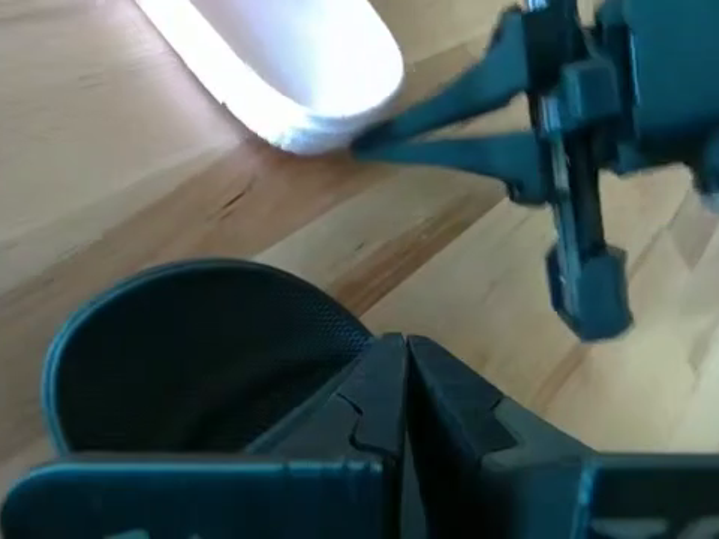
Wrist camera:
Out of the spot at pixel 686,83 and the spot at pixel 355,80, which is closer in?

The nearer one is the spot at pixel 686,83.

Say the depth of the spot at pixel 462,286. In cm, please.

It's about 23.8 centimeters away.

From where this photo was taken, how far away is the spot at pixel 270,171? In cm, please.

The depth is 20.1 centimeters.

What is the distance between the camera and the spot at pixel 110,324? In cm, please.

It's roughly 13.9 centimeters from the lens.

Estimate the distance between the camera and the spot at pixel 340,178. In cm, please.

The spot at pixel 340,178 sits about 21.7 centimeters away.

Find the real distance, not the image one, between the spot at pixel 110,324 and the spot at pixel 355,80. In cm, please.

Looks like 14.7 centimeters.

Estimate depth: the spot at pixel 334,81. In cm, please.

Depth: 22.1 centimeters.

Give me the direct distance from the spot at pixel 462,286 to the spot at pixel 340,178. In cm, please.

Around 7.9 centimeters, point to point.

